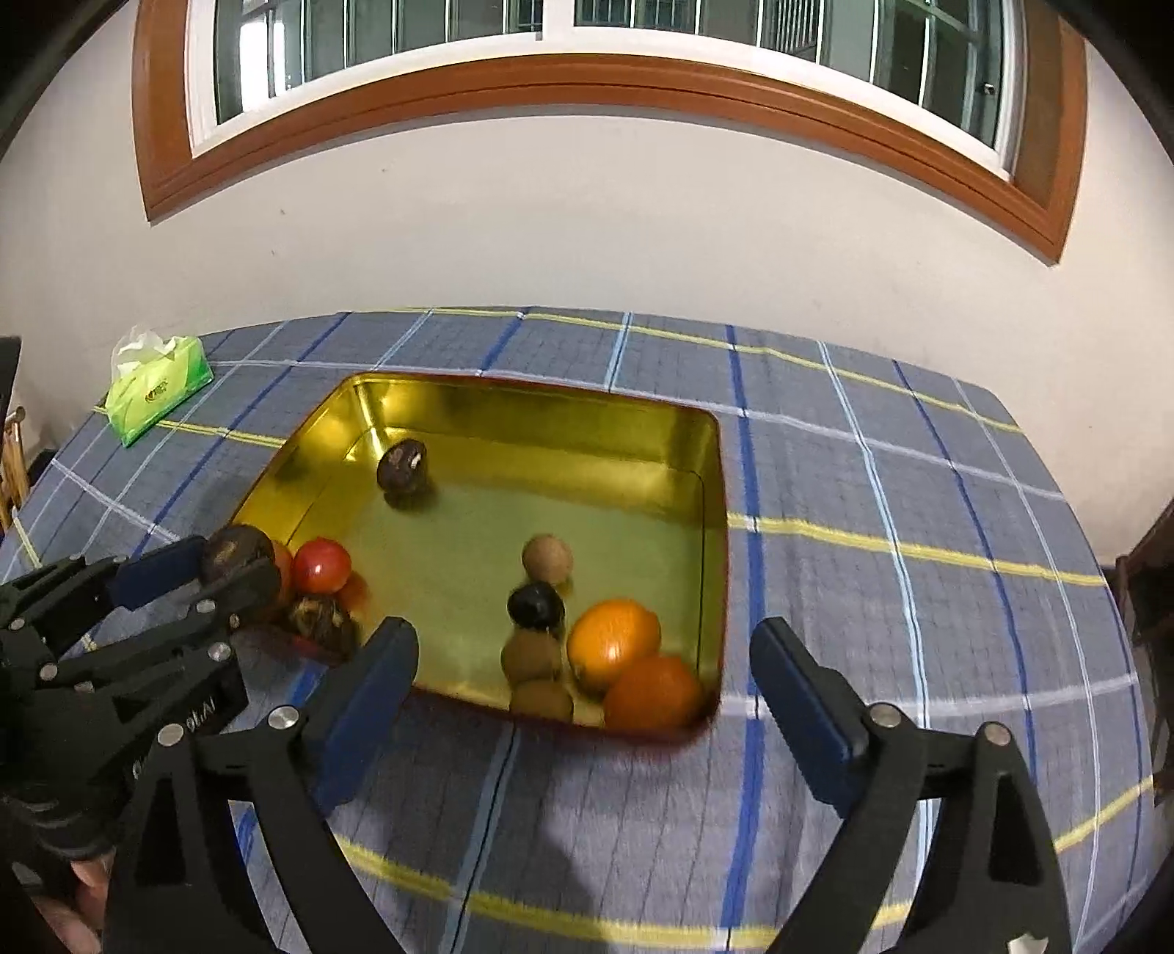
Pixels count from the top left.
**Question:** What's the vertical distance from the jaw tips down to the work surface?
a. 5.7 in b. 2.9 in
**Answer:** b

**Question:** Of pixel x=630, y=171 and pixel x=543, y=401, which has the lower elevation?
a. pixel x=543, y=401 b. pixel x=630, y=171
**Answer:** a

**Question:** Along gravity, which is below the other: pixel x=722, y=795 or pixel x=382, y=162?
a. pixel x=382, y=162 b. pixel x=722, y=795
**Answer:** b

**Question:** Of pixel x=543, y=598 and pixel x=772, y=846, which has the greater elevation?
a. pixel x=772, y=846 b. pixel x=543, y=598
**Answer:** b

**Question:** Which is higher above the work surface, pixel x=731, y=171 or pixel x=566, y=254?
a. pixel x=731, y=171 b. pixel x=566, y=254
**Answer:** a

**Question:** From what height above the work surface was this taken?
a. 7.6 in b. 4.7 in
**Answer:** a

